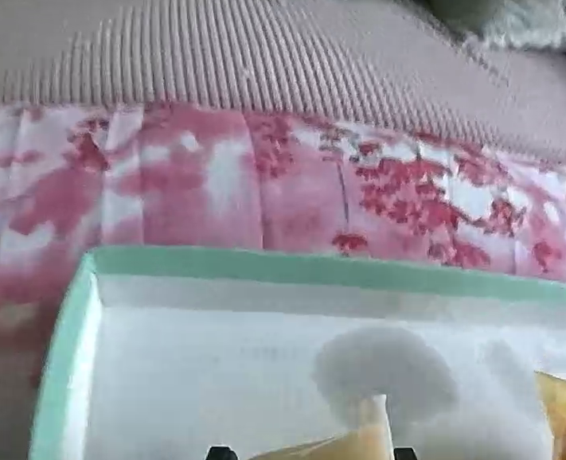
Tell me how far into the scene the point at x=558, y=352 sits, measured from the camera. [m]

0.200 m

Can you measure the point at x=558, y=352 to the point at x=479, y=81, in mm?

245 mm

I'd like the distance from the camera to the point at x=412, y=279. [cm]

18.4 cm

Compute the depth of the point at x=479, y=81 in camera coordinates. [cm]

36.4 cm

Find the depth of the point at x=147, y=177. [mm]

226 mm

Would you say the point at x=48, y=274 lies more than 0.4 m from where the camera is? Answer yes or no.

no

